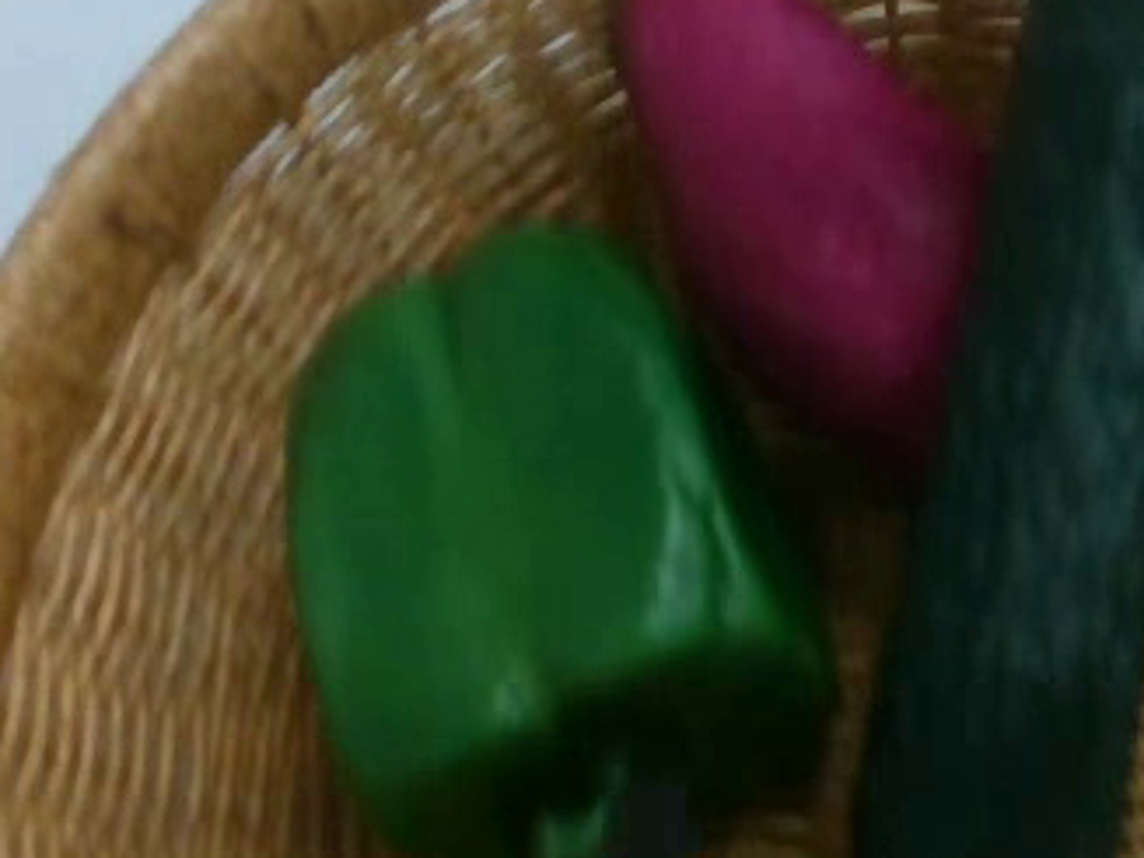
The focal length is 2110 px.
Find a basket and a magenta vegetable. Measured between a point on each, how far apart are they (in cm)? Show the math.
Basket: pixel (68, 674), depth ≈ 29.1 cm
Magenta vegetable: pixel (799, 183), depth ≈ 28.8 cm
Difference across the image ≈ 12.0 cm
Depth difference = 29.1 - 28.8 = 0.3 cm
Total distance = sqrt(difference across the image^2 + depth difference^2) = sqrt(12.0^2 + 0.3^2) = 12.0 cm
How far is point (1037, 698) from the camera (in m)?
0.26
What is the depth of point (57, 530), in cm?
29.4
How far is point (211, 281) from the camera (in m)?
0.31
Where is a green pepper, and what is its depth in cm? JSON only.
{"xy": [537, 537], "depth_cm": 27.1}
